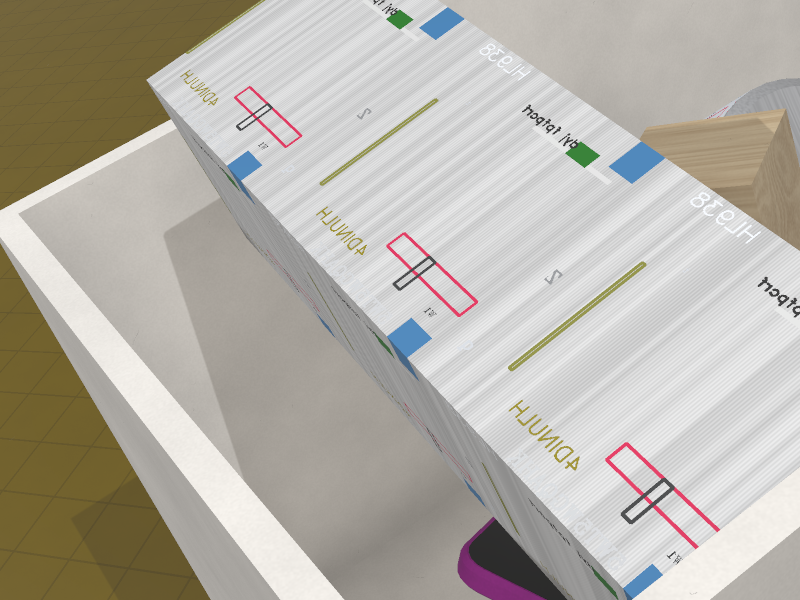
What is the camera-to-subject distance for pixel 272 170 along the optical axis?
11.25 inches

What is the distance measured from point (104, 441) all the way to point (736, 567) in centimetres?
48.8

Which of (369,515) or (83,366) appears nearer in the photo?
(83,366)

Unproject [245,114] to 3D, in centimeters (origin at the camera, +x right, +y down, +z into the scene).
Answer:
(-4.0, -4.9, 30.1)

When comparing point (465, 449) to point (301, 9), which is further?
point (301, 9)

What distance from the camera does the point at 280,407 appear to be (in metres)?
0.443

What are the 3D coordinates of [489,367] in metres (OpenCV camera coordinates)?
(0.018, 0.014, 0.233)

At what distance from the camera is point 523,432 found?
22.1cm

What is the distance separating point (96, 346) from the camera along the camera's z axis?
0.286 metres

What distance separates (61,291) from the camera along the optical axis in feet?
1.026

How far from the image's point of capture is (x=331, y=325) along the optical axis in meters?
0.328

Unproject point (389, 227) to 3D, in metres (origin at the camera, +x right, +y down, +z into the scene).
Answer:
(-0.002, -0.017, 0.263)

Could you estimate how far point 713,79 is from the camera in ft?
1.641

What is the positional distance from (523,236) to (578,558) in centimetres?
7.1

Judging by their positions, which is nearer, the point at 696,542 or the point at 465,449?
the point at 696,542

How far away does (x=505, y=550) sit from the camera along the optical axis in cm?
32.4

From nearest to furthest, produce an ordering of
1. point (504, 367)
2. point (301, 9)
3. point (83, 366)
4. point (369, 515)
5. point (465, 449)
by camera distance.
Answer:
point (504, 367) < point (465, 449) < point (301, 9) < point (83, 366) < point (369, 515)

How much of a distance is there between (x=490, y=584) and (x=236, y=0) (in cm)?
89.5

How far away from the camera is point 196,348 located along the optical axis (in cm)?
41.2

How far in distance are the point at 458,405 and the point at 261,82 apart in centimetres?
12.1

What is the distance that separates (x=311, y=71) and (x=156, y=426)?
106 mm

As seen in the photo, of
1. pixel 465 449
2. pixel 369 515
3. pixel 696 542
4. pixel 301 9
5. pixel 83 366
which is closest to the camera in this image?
pixel 696 542

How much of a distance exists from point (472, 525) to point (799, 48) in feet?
0.854
